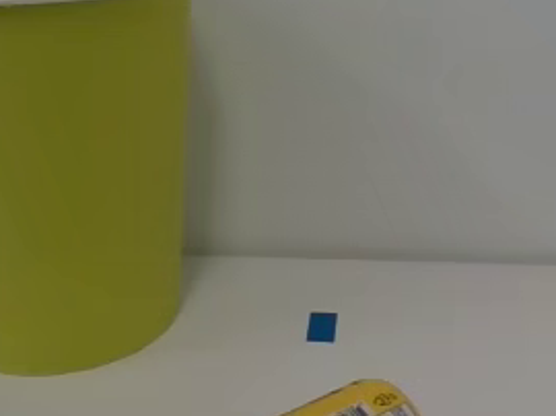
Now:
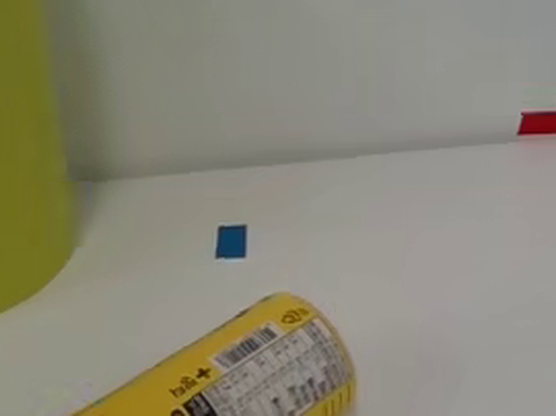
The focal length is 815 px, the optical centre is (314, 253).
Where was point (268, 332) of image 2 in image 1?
[360, 411]
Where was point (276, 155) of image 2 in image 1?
[370, 253]
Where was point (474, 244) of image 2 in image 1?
[552, 357]
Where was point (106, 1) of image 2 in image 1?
[236, 97]
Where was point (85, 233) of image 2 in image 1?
[188, 303]
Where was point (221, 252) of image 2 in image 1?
[311, 335]
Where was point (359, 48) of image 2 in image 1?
[459, 163]
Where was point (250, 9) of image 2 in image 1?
[364, 117]
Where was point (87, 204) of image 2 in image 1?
[191, 277]
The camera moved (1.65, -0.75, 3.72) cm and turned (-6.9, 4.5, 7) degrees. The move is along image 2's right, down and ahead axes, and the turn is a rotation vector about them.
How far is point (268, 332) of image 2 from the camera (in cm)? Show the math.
Same point in image 1: (360, 411)
Lens distortion: small
With the camera's turn undone = (360, 411) rotated by (6.9, -4.5, -7) degrees = (308, 308)
Parallax in x = 308 − 268 = 40 px
Pixels from centre = 308 − 314 = -6 px
Depth = (focal length × move right − pixels from centre × move ahead) / parallax = (815 × 1.65 − (-6) × 3.72) / 40 = (1344.75 − (-22.32)) / 40 = 1367.07 / 40 = 34.2 cm
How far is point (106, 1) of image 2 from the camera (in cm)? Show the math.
Same point in image 1: (236, 97)
Lens distortion: small
With the camera's turn undone = (236, 97) rotated by (6.9, -4.5, -7) degrees = (142, 5)
Parallax in x = 142 − 106 = 36 px
Pixels from centre = 142 − 314 = -172 px
Depth = (focal length × move right − pixels from centre × move ahead) / parallax = (815 × 1.65 − (-172) × 3.72) / 36 = (1344.75 − (-639.84)) / 36 = 1984.59 / 36 = 55.1 cm
